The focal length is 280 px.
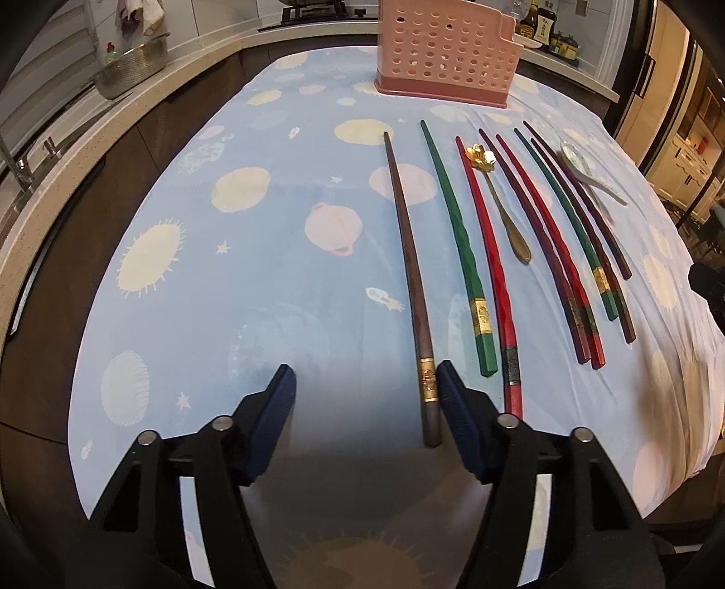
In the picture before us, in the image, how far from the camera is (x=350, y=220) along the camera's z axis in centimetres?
16.7

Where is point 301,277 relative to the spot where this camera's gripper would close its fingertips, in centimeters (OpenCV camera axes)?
(-3.3, -4.4, 1.6)

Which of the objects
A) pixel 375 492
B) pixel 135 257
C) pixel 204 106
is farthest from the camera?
pixel 204 106

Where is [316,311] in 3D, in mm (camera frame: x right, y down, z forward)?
(-23, 8, 137)

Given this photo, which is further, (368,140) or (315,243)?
(368,140)

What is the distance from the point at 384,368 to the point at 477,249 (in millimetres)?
92

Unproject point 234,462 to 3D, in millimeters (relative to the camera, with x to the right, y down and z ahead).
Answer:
(-36, 47, 62)

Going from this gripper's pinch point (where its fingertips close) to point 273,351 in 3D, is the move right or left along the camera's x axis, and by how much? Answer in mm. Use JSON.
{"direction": "left", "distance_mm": 42}

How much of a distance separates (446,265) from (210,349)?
135 millimetres

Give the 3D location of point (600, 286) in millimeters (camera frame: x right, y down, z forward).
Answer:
(169, -6, 145)

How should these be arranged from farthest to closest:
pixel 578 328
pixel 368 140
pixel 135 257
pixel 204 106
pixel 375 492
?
pixel 204 106 > pixel 368 140 > pixel 135 257 > pixel 578 328 > pixel 375 492

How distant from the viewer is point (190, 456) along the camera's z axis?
6.0cm

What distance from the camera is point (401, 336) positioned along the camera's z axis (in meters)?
0.13

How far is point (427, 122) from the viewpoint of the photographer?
9.34 inches

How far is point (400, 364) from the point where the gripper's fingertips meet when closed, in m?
0.02

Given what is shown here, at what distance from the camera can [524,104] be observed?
0.30 meters

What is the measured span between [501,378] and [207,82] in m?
0.79

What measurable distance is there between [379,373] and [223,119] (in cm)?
32.8

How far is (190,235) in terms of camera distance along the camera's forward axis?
164 millimetres

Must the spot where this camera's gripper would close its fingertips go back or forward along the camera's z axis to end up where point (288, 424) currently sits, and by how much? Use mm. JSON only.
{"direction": "back", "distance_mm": 20}

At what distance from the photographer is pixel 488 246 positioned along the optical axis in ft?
0.51

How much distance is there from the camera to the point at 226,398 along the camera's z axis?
114mm

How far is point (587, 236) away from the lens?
169 millimetres

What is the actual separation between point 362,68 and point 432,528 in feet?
1.73

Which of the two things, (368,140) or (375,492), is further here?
(368,140)

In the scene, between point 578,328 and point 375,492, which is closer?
point 375,492

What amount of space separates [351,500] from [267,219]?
163 millimetres
